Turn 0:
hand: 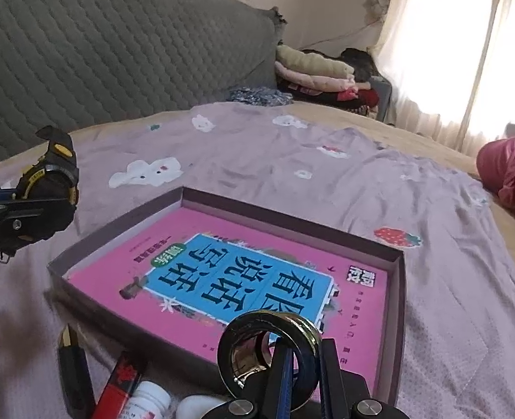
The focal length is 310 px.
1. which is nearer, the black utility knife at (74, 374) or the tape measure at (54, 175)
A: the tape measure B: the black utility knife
A
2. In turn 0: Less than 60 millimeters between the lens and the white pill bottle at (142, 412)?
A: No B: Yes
A
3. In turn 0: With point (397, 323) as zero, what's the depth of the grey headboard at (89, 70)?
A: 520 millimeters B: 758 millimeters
A
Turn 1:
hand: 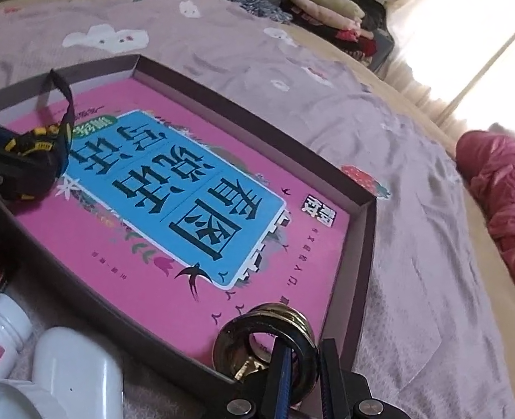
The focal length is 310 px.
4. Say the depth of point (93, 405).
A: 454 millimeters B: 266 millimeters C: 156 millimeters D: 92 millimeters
D
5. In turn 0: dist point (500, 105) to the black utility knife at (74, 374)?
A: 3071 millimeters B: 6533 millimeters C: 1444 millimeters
A
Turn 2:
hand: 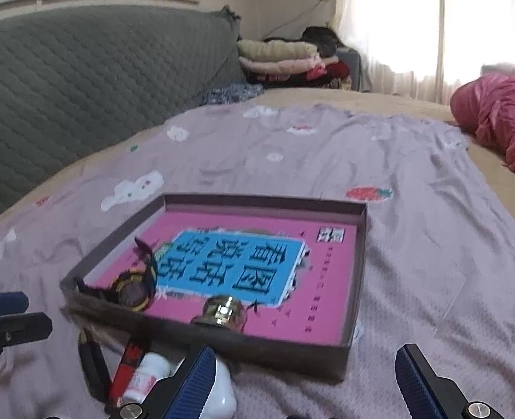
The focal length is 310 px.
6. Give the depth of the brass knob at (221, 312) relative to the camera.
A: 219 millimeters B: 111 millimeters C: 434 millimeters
A
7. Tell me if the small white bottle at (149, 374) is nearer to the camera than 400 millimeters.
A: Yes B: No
A
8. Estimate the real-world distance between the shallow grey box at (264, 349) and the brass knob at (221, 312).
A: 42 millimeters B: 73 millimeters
A
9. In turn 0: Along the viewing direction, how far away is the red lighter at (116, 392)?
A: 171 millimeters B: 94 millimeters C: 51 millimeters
A
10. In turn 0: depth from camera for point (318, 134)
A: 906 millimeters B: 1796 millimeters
A
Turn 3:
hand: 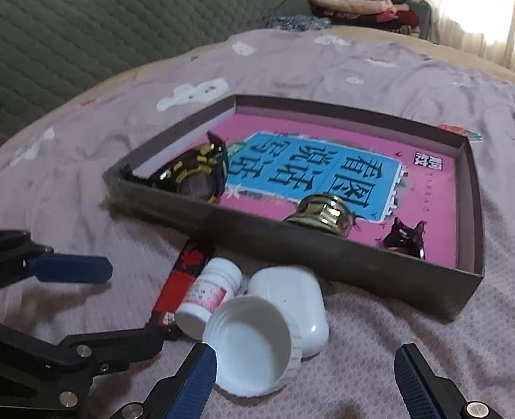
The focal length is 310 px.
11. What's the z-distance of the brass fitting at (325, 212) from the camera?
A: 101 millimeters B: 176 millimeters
B
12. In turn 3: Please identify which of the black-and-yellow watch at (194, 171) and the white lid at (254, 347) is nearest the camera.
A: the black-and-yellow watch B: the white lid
B
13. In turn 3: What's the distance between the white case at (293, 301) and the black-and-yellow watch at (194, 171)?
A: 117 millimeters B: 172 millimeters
A
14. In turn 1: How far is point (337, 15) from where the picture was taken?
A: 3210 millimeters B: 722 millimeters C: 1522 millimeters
C
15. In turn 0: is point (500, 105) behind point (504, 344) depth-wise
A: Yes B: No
A
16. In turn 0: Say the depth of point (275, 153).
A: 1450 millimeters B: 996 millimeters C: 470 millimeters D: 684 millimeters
D
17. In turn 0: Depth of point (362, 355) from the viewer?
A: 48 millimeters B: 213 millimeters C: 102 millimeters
B
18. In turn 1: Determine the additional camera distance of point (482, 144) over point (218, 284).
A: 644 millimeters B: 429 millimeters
A
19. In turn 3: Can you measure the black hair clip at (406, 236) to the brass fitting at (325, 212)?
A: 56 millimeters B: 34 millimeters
A
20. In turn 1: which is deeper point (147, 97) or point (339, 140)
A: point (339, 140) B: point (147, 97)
A
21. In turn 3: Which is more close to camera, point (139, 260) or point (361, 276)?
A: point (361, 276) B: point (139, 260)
A
